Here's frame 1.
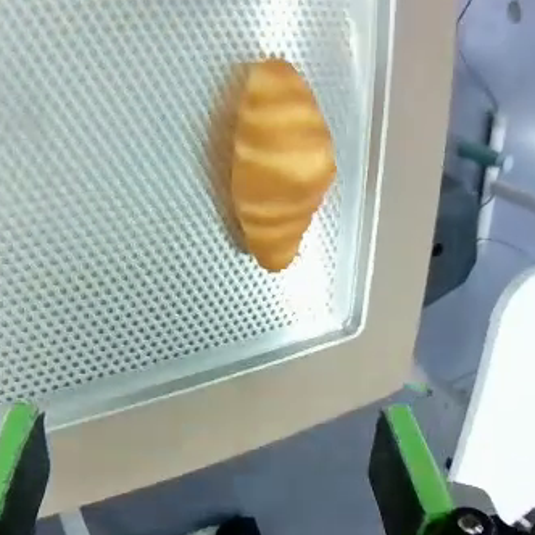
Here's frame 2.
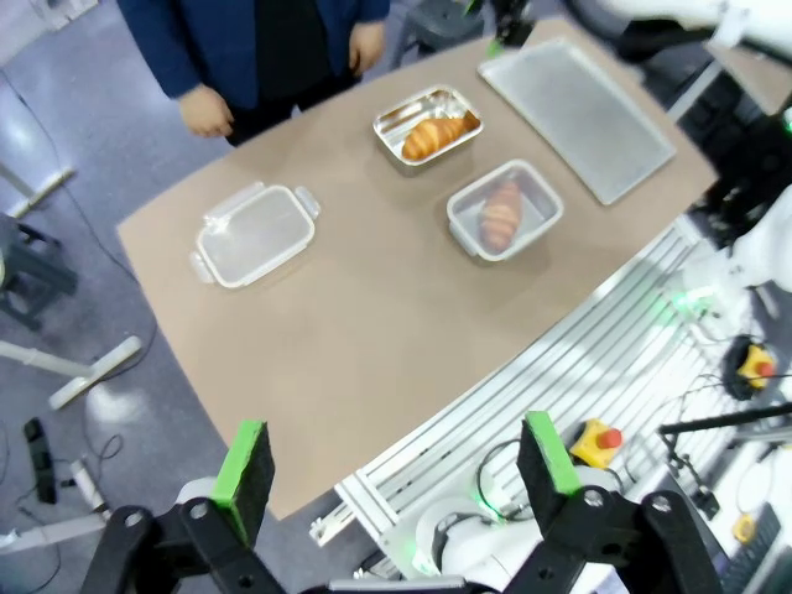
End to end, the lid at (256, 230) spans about 8.9 inches.
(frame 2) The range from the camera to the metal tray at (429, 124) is 30.4 inches.
